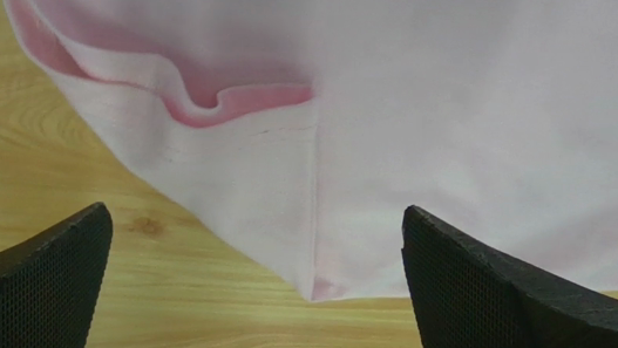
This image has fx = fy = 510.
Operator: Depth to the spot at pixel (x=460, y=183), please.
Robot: 25.8 centimetres
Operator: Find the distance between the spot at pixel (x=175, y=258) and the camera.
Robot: 25.8 centimetres
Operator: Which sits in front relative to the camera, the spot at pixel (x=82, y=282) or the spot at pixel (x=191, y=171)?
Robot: the spot at pixel (x=82, y=282)
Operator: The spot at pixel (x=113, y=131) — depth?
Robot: 21.1 centimetres
